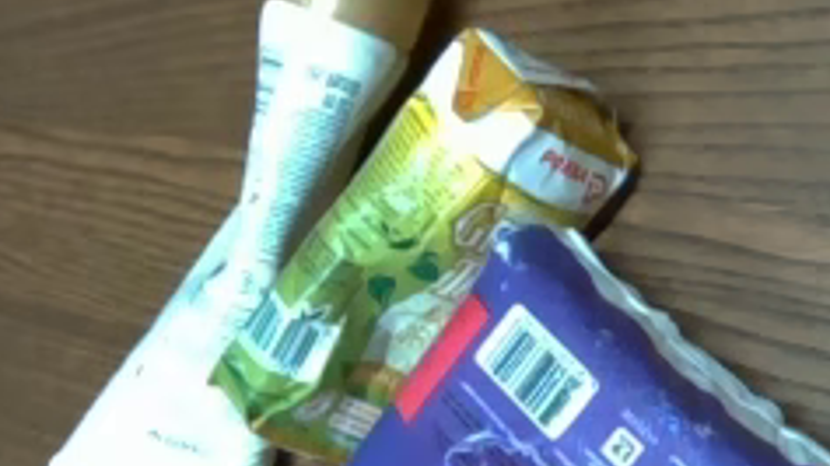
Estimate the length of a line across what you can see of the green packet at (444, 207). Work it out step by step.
Real size: about 13.1 cm
Edge pixels: (243, 409), (575, 77)
Size in the image = sqrt((575 - 243)^2 + (409 - 77)^2) = 470 px
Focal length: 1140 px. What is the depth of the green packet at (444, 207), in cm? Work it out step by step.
Distance = focal length * real size / size in the image = 1140 * 13.1 / 470 = 31.8 cm
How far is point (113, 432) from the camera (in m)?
0.373
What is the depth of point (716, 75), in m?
0.329
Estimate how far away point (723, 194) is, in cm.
32.6
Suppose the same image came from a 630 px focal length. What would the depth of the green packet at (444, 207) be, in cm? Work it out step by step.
Distance = focal length * real size / size in the image = 630 * 13.1 / 470 = 17.6 cm
